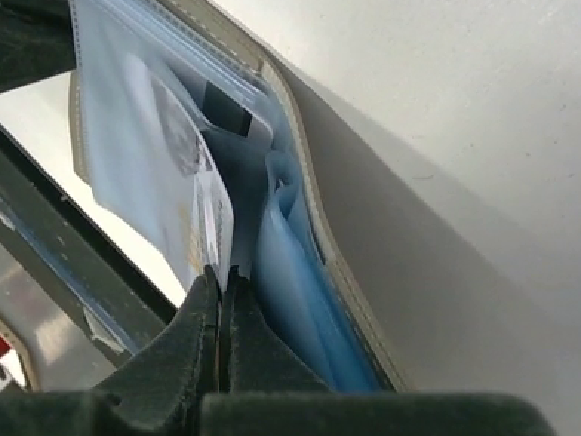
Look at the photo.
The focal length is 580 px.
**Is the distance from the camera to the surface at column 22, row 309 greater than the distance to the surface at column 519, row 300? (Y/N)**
Y

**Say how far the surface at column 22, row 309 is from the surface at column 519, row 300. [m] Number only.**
0.463

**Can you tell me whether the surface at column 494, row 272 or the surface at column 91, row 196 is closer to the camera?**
surface at column 494, row 272

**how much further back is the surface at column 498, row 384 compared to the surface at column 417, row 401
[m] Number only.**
0.097

